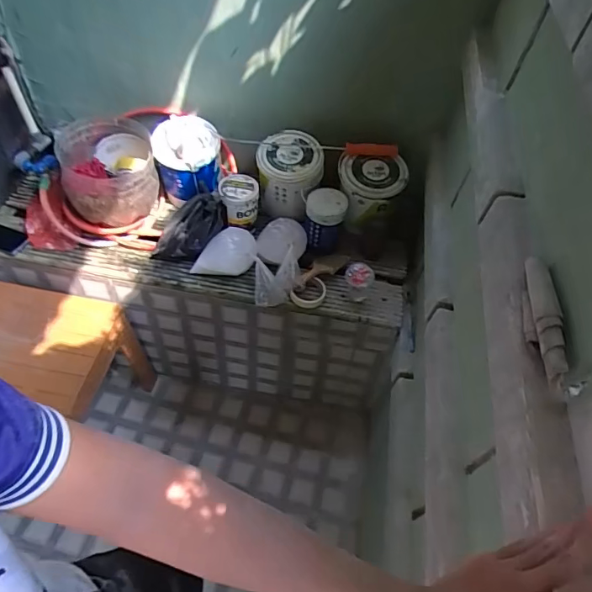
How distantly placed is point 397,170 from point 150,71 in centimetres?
70.8

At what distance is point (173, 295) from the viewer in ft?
4.185

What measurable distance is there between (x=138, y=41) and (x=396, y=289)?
0.938 metres

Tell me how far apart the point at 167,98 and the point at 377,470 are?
1274 millimetres

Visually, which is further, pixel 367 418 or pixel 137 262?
pixel 367 418

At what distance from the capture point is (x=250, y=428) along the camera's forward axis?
162.8 cm

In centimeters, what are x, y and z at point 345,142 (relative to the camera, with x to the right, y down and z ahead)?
(13.4, -41.8, 128.5)

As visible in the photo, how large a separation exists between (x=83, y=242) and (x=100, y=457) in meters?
1.018

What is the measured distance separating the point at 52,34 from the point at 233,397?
3.931 feet

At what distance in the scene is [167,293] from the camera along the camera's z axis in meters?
1.273

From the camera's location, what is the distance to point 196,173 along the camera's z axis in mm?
1245

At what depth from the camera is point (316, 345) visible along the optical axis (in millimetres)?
1369

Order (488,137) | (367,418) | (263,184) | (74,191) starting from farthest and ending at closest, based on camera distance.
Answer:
(367,418)
(263,184)
(74,191)
(488,137)

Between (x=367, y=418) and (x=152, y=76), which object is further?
(x=367, y=418)

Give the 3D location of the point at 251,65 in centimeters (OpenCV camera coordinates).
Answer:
(-11.5, -58.9, 120.4)

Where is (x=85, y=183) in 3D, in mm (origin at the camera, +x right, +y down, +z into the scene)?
(-518, -276, 1161)

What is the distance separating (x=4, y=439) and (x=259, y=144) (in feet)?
3.639

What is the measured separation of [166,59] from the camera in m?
1.219

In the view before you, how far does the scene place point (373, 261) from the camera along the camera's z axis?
53.54 inches

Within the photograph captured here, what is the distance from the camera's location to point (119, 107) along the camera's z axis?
1.371m

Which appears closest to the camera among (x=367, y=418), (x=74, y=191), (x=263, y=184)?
(x=74, y=191)

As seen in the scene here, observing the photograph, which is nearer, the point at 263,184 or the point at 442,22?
the point at 442,22

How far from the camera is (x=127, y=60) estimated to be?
1256 mm
